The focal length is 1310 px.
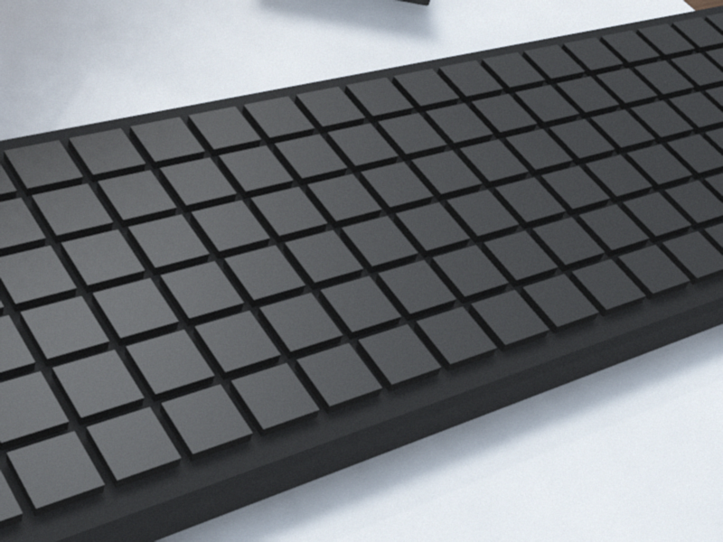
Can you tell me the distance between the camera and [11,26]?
0.425 m

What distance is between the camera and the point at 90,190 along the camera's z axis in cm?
35.4

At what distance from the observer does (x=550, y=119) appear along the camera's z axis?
17.00 inches

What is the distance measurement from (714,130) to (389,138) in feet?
0.403

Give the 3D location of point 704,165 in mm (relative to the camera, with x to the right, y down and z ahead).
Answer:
(114, -35, 435)

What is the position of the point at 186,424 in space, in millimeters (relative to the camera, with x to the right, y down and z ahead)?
(-41, 36, 305)

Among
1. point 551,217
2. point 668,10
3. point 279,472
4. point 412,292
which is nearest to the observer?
point 279,472

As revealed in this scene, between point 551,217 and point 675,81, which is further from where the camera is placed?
point 675,81

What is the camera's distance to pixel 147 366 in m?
0.315

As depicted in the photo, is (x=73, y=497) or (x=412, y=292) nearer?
(x=73, y=497)

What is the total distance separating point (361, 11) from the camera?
1.584 ft

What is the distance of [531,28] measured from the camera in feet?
1.653

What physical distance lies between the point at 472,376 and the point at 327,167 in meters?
0.082

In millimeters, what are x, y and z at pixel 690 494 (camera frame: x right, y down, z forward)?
(89, 60, 351)

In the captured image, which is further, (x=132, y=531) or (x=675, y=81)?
(x=675, y=81)

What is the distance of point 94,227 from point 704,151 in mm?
211

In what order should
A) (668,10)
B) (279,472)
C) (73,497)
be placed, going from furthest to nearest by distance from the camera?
(668,10)
(279,472)
(73,497)

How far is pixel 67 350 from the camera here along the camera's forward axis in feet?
1.024

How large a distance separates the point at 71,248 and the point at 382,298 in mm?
83

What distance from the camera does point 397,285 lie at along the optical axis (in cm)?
35.6

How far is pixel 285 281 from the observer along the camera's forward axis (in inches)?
13.67

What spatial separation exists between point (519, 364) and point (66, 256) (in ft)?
0.402

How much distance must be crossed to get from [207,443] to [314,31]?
20.7 centimetres
